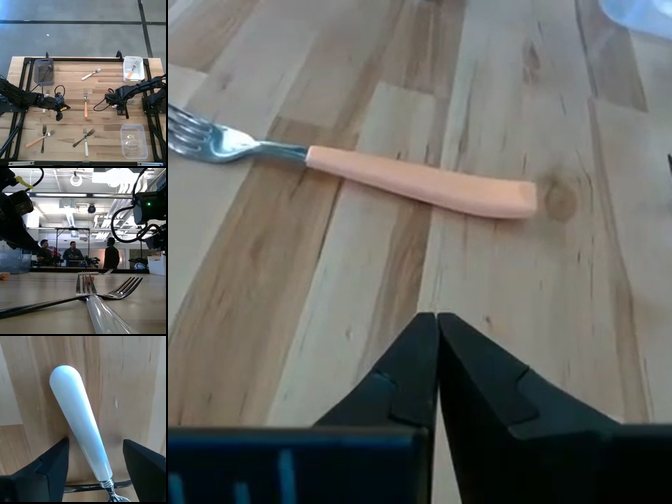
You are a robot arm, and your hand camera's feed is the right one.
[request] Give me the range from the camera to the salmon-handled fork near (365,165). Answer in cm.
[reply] Roughly 21.5 centimeters.
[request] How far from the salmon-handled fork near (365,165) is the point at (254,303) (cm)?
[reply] Roughly 8.3 centimeters in a straight line.
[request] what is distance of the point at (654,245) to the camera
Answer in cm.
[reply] Depth: 23.9 centimeters.
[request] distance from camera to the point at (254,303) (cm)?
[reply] It's about 17.4 centimeters away.
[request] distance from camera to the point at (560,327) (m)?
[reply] It's roughly 0.198 meters from the lens.
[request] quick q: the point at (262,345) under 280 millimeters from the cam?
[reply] Yes.
